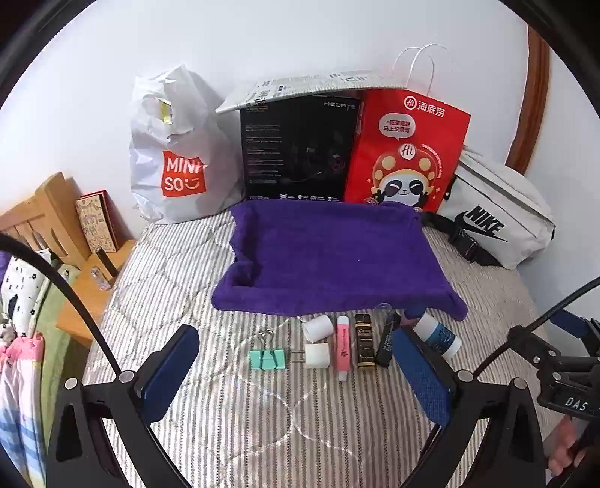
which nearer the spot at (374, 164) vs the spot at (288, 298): spot at (288, 298)
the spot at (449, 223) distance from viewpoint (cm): 43.9
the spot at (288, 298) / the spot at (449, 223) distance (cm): 41.3
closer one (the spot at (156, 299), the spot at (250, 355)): spot at (250, 355)
